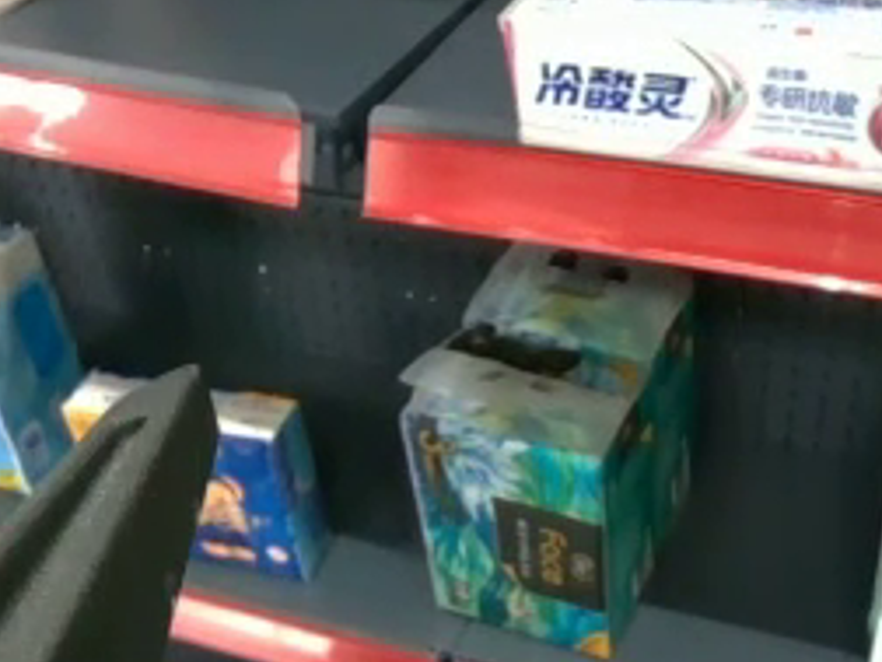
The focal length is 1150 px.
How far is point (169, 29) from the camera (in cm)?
59.0
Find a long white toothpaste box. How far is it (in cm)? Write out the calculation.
Location: (810, 92)
Endpoints: (736, 170), (750, 6)
Size in pixels = √((750 - 736)² + (170 - 6)²) = 165 px
True size ≈ 6.4 cm
Depth = focal length · true size / size in pixels = 1150 · 6.4 / 165 = 44.6 cm
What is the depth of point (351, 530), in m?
0.868
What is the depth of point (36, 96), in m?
0.566
